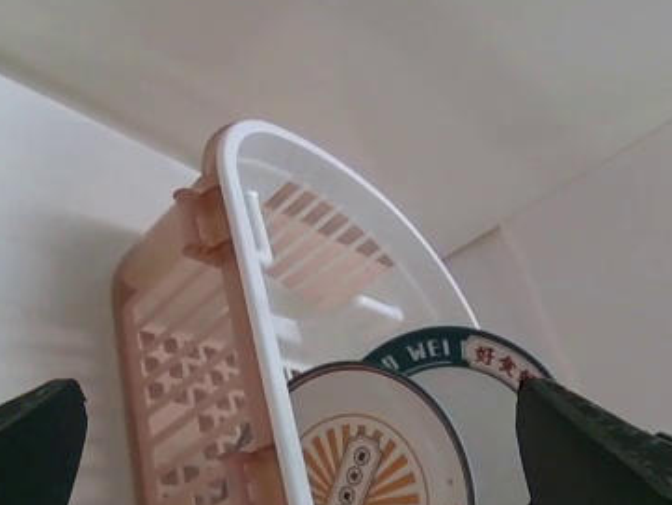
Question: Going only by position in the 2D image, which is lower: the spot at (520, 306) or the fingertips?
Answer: The fingertips.

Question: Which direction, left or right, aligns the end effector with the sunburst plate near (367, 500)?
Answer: Right.

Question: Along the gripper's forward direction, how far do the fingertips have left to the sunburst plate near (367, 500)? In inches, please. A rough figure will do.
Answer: About 5in.

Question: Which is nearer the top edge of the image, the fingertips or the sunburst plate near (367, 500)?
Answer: The fingertips.

